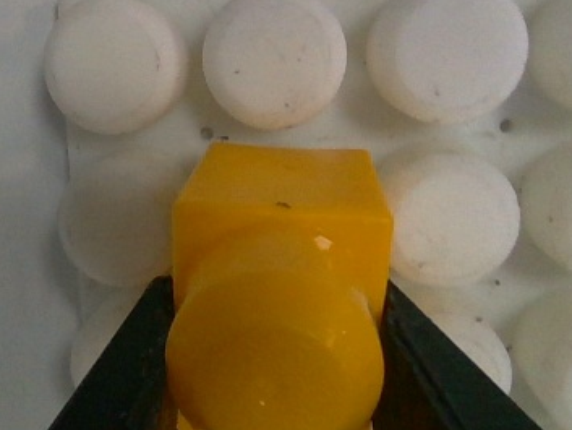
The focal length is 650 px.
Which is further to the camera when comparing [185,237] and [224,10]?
[224,10]

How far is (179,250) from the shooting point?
8.9cm

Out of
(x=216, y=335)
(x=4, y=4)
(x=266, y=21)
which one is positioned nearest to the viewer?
(x=216, y=335)

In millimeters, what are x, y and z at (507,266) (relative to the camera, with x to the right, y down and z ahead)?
(44, 10, 136)

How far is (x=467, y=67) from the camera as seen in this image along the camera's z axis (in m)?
0.113

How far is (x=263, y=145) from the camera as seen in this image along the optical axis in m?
0.129

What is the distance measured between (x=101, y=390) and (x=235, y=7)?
2.77 inches

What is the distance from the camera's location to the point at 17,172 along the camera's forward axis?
14.5cm

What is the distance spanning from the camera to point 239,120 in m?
0.126

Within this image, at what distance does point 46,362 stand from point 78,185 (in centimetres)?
6.2

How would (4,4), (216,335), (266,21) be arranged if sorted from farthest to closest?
1. (4,4)
2. (266,21)
3. (216,335)

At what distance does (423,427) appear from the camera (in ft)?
0.263

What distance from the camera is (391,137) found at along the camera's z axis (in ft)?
0.423

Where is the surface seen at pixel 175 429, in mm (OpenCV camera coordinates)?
(-16, 31, 94)

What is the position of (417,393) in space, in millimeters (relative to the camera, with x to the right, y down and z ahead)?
(15, 21, 81)

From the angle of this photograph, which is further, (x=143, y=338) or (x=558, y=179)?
(x=558, y=179)

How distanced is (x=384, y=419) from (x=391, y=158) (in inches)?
2.07

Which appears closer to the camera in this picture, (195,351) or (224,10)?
(195,351)

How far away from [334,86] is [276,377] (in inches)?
2.31

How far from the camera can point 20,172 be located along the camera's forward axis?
14.5cm

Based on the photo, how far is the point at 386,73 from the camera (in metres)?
0.115

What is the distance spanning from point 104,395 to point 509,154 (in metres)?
0.092
